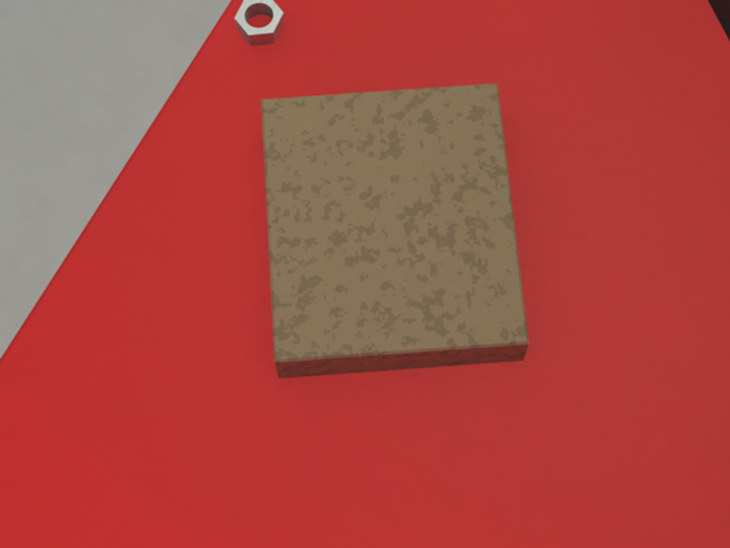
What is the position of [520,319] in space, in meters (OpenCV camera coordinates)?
(0.052, 0.015, 0.456)

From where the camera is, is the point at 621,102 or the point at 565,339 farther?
the point at 621,102

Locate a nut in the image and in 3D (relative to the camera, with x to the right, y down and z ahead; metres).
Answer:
(263, 33), at (-0.038, -0.090, 0.509)

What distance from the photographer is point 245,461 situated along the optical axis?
0.46m

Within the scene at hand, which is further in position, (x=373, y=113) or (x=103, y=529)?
(x=373, y=113)

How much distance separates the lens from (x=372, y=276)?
462 mm

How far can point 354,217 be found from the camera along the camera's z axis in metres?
0.47

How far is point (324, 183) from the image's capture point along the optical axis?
47.4 centimetres

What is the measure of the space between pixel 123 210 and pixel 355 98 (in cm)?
9.4

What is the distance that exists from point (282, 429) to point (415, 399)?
0.05 meters

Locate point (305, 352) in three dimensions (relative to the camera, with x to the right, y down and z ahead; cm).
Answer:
(-2.0, 2.6, 45.3)

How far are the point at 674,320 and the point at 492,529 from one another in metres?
0.10

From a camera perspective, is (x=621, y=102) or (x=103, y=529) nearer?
(x=103, y=529)

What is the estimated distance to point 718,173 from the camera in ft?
1.63

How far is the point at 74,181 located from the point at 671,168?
110.2 cm

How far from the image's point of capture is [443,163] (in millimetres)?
476

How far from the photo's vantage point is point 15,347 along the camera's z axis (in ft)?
1.56

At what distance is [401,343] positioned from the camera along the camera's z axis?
0.45 m
